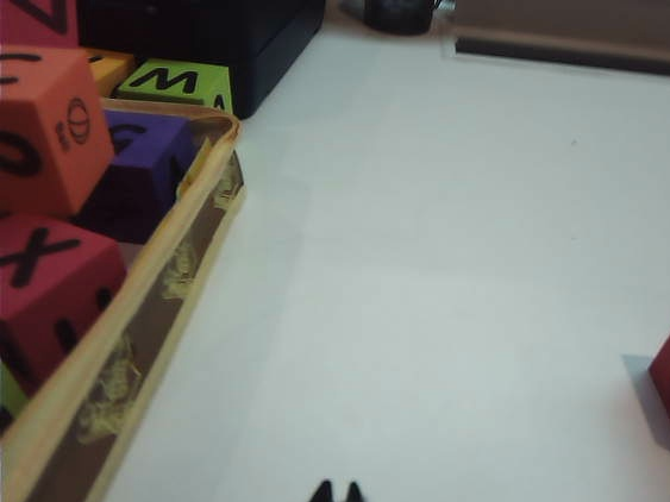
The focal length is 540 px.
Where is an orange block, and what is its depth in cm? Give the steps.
Pixel: (56, 151)
Endpoints: (56, 49), (56, 215)
Size in pixels = 215 − 49 = 166 px
Actual size ≈ 7.0 cm
Depth = focal length × actual size / size in pixels = 540 × 7.0 / 166 = 22.8 cm
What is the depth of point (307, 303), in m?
0.278
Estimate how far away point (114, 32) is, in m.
0.354
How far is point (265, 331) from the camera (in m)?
0.262
